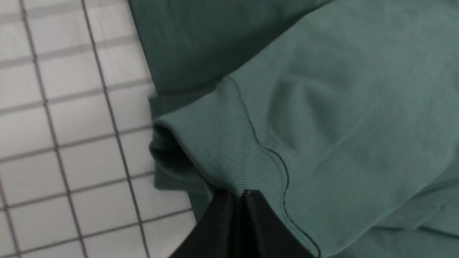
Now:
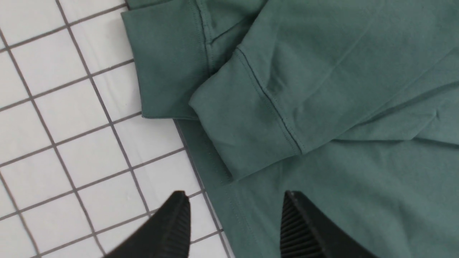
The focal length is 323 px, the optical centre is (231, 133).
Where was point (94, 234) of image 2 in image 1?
out of view
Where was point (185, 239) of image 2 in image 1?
on the gripper
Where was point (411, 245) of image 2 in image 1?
out of view
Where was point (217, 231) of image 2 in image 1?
out of view
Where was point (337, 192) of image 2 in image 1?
out of view
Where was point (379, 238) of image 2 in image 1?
out of view
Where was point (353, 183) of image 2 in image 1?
out of view
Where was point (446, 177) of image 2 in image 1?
out of view
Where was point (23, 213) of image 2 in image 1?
out of view
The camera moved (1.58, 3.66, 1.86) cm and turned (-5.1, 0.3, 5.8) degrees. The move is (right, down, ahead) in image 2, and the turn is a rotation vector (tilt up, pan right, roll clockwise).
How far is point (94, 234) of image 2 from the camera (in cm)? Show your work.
Same point in image 1: out of view, so can't triangulate
Depth by eye ≈ 27.0 cm
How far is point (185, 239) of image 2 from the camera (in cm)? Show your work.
Same point in image 1: it moves with the camera, so can't triangulate
Depth by eye ≈ 10.3 cm
